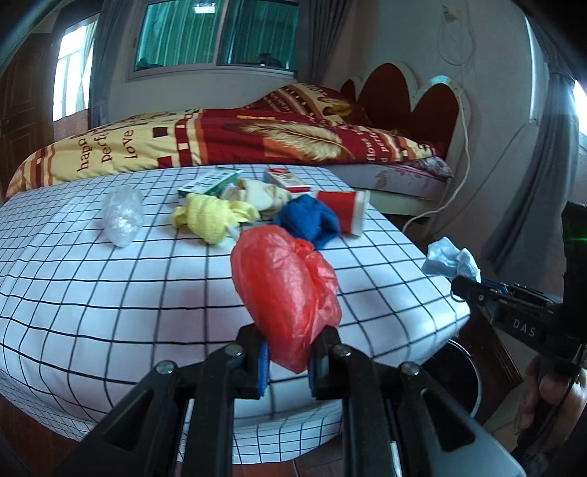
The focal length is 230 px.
I want to know how far the red-and-white carton at [286, 178] is from the camera. [mm] Roughly is fine. about 398 mm
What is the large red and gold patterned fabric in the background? A bedspread
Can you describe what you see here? A black gripper holds a crumpled red item over a table with a grid pattern, with other crumpled items and boxes on it, and a bed and curtained windows behind.
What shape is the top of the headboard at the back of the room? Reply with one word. Heart
What's the distance from my viewpoint to the grid-patterned tabletop at [110, 312] (mm)? Roughly is fine. about 164 mm
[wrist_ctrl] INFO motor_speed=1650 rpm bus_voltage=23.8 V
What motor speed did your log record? The log recorded a motor speed of 1650 rpm.
